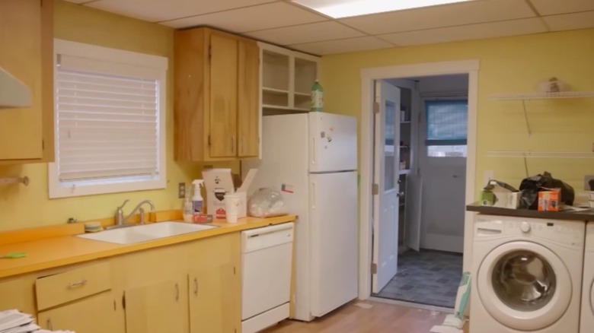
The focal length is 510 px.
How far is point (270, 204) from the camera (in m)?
3.902
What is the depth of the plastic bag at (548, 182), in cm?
351.2
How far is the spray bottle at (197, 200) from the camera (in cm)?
357.4
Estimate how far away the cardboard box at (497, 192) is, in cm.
361.7
